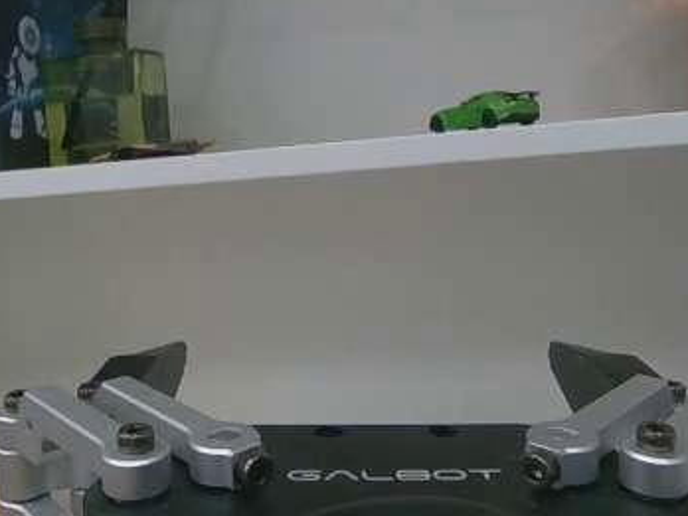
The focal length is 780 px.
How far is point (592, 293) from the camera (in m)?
0.677
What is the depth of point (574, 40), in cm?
66.8
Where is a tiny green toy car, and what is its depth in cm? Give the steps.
Pixel: (491, 109)
Endpoints: (434, 114), (539, 105)
Apparent size = √((539 − 434)² + (114 − 105)²) = 105 px
Physical size ≈ 7.3 cm
Depth = focal length × physical size / apparent size = 780 × 7.3 / 105 = 54.2 cm
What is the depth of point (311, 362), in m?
0.730
